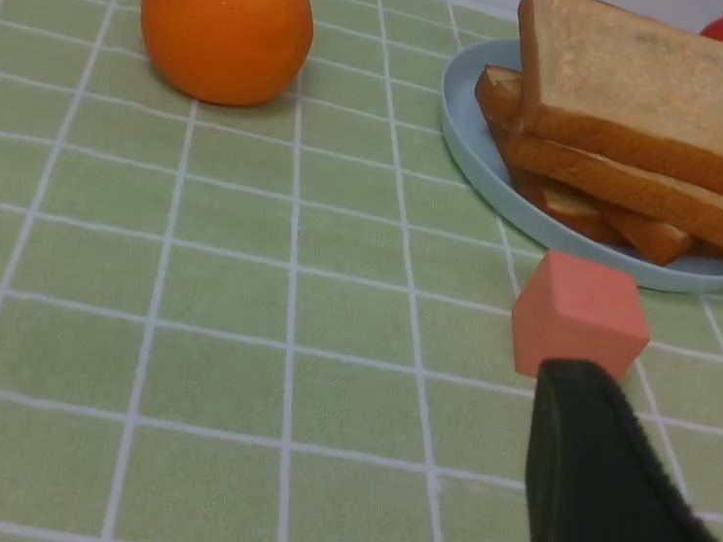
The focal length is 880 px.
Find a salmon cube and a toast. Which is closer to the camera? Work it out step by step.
Salmon cube: at (576, 315), depth ≈ 29.6 cm
Toast: at (640, 105), depth ≈ 37.0 cm
Compare the depths: 29.6 < 37.0
Closer: salmon cube
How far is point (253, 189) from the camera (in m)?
0.353
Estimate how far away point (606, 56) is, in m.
0.396
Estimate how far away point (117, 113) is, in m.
0.366
